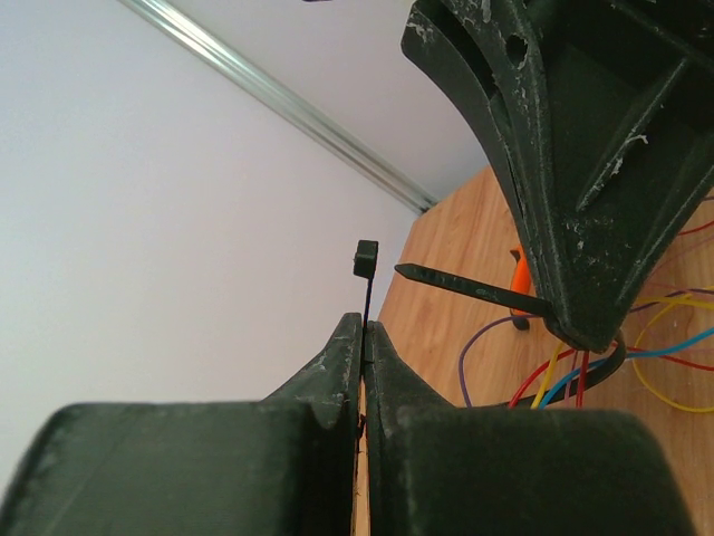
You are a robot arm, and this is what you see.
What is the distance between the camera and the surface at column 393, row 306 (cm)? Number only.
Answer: 66.7
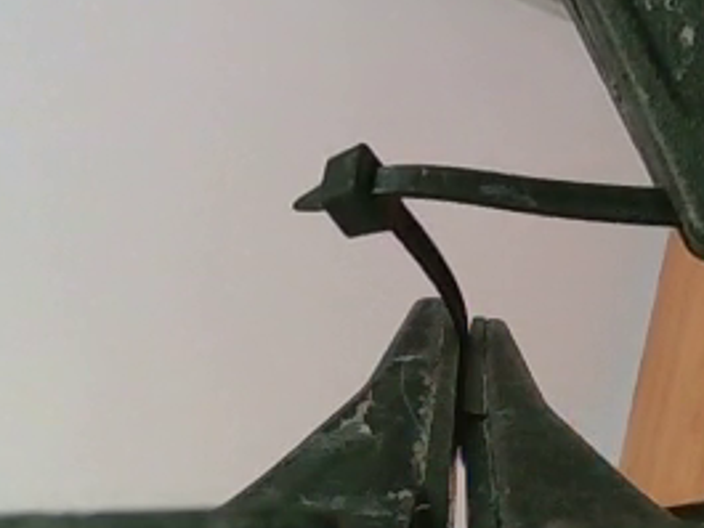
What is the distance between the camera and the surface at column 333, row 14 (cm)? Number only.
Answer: 77.3
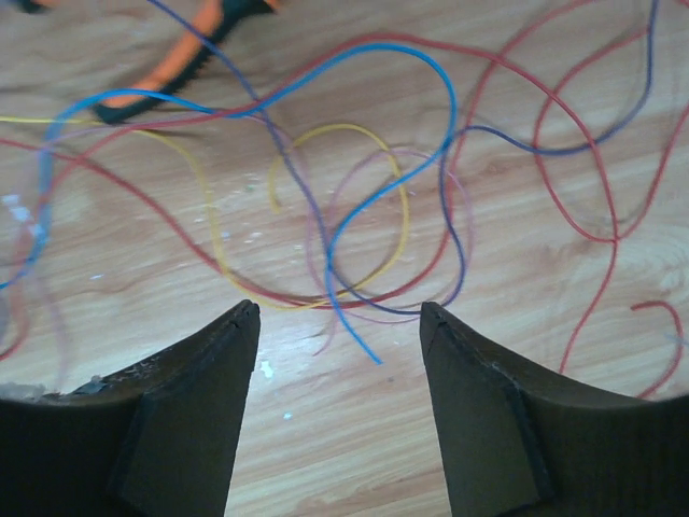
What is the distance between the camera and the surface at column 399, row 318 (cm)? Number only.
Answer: 23.5
